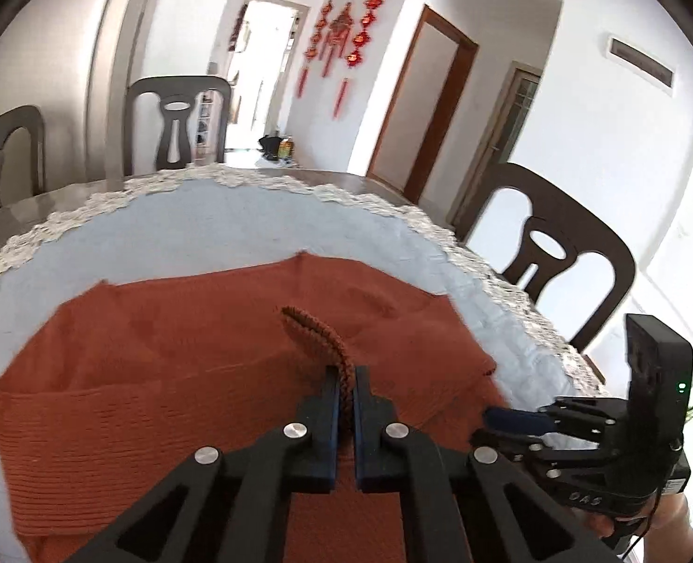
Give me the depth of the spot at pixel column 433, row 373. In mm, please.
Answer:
206
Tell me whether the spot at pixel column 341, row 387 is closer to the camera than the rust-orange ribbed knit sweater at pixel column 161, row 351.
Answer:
Yes
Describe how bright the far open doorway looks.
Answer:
Very bright, almost washed out
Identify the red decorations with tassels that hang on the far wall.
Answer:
They are hanging festive ornaments that look like Chinese knots and strings of charms.
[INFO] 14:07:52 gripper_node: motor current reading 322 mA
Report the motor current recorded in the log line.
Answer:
322 mA
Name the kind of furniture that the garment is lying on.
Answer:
A table with a lace-edged cloth
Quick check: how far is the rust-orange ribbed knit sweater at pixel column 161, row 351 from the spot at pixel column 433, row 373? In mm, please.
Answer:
196
